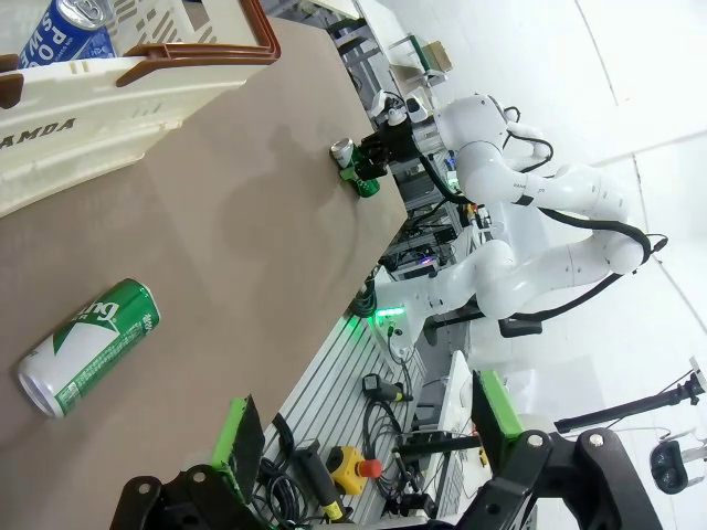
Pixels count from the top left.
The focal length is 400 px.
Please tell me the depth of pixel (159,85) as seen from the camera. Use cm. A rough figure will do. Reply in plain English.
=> Pixel (159,85) is at a depth of 21 cm.
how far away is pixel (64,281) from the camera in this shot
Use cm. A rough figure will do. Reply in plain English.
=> The distance from the camera to pixel (64,281) is 29 cm.
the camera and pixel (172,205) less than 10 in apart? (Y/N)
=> N
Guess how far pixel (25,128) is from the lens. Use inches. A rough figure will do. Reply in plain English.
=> From where the picture was taken, pixel (25,128) is about 6 in away.
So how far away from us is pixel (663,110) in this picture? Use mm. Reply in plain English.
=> Pixel (663,110) sits 2962 mm from the camera.
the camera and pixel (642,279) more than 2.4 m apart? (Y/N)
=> Y
